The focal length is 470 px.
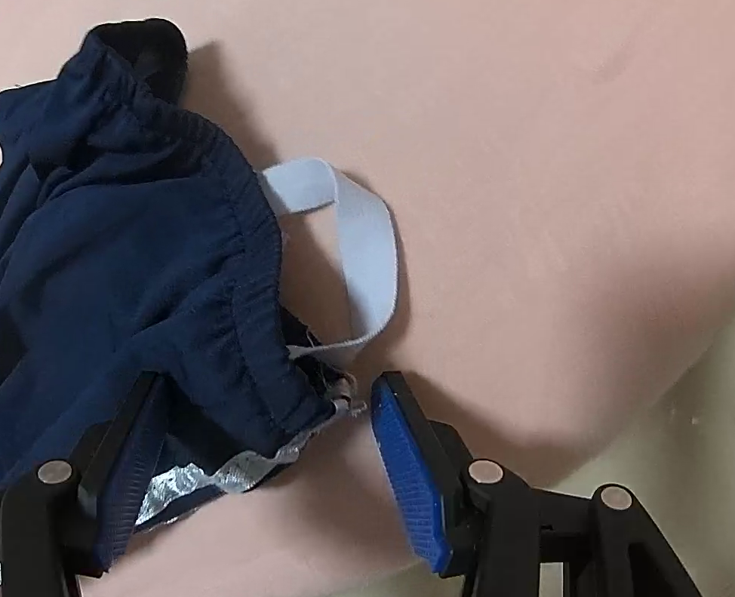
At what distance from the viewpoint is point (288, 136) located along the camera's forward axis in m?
0.175

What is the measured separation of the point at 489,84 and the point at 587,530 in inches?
5.55

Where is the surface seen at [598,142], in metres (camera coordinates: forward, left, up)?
(0.134, -0.078, 0.048)

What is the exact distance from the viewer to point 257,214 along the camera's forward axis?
148mm

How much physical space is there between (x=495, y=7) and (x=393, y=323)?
13.0cm

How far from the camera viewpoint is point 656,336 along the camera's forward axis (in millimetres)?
118

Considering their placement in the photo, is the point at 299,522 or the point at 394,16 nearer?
the point at 299,522

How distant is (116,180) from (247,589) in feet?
0.524

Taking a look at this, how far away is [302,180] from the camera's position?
0.160 meters

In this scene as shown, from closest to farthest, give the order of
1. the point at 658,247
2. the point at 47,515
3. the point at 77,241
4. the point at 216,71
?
1. the point at 47,515
2. the point at 658,247
3. the point at 77,241
4. the point at 216,71

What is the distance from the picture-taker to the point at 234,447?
0.132m

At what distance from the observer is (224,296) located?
0.138 metres

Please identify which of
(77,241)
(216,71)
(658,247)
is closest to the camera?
(658,247)

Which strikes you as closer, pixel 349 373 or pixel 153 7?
pixel 349 373

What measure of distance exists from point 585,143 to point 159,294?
0.150m

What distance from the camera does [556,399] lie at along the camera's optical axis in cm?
12.5

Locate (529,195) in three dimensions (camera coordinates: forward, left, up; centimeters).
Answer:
(13.9, -5.2, 3.1)

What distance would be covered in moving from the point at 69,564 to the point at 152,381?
0.064 metres

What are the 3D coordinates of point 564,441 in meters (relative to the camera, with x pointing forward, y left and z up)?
(0.122, -0.058, -0.041)

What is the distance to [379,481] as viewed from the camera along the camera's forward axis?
136 millimetres

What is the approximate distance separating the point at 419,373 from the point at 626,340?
64 mm

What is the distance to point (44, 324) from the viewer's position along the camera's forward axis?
0.156m

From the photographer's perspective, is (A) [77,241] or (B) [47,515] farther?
(A) [77,241]
